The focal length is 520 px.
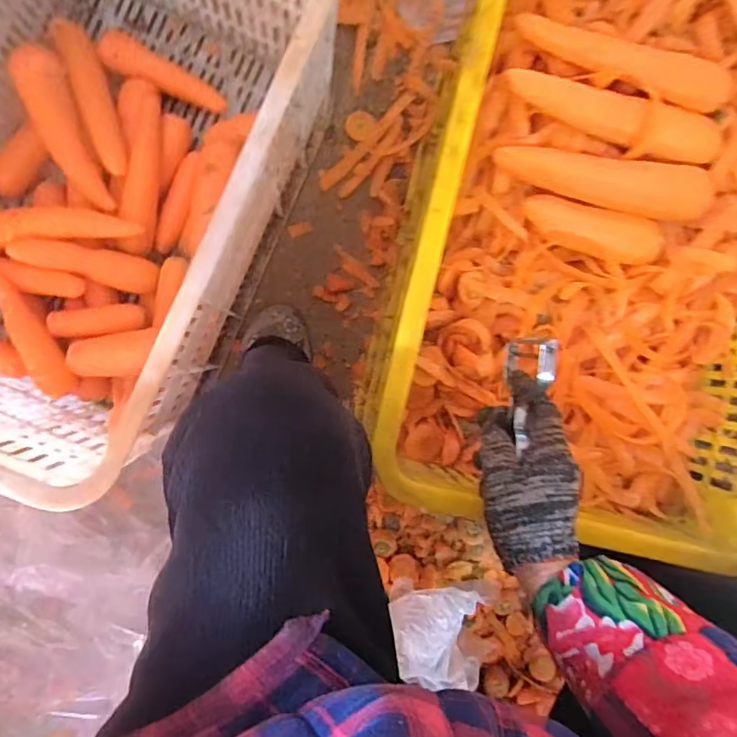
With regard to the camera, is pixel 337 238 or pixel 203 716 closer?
pixel 203 716

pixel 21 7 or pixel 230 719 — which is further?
pixel 21 7

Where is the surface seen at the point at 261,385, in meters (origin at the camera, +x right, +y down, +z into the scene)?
(-0.054, 0.008, 0.266)

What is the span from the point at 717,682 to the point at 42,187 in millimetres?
784

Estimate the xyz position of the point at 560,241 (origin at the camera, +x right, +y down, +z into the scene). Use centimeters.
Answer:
(18.8, -12.4, 51.4)

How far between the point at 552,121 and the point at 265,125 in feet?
0.83

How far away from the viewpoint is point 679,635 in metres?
0.31

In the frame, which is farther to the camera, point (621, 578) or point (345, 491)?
point (621, 578)

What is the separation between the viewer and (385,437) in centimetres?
41.3

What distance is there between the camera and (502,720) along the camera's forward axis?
23.6 cm

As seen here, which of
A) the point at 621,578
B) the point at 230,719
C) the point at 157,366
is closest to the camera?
the point at 230,719

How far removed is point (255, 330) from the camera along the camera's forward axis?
64.9 centimetres

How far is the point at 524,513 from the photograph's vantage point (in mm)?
357

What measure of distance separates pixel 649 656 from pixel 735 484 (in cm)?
26.9

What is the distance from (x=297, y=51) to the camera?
401mm

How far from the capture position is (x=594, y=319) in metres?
0.54

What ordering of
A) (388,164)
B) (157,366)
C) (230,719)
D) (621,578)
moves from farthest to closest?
(388,164)
(157,366)
(621,578)
(230,719)

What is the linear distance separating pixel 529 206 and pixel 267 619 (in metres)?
0.42

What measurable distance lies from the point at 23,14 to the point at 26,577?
60.9cm

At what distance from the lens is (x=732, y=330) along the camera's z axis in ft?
1.74

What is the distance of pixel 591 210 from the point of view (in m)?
0.49

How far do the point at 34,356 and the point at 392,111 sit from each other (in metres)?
0.53

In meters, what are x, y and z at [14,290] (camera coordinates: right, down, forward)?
(-0.395, -0.087, 0.583)
